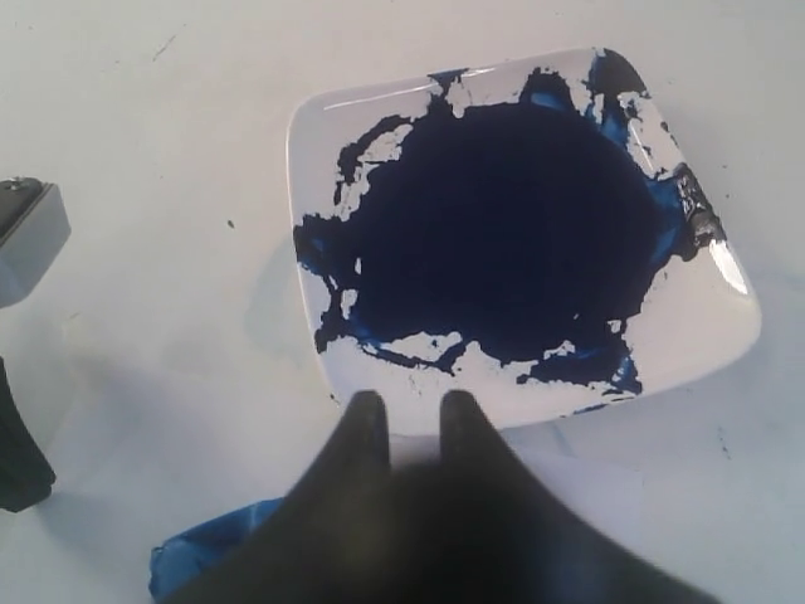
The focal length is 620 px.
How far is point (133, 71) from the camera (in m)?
0.461
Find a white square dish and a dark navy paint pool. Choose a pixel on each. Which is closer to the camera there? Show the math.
White square dish: pixel (711, 327), depth ~ 32.7 cm
Dark navy paint pool: pixel (503, 240), depth ~ 37.3 cm
Compare the depths: 32.7 < 37.3
Closer: white square dish
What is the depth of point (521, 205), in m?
0.384
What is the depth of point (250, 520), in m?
0.305
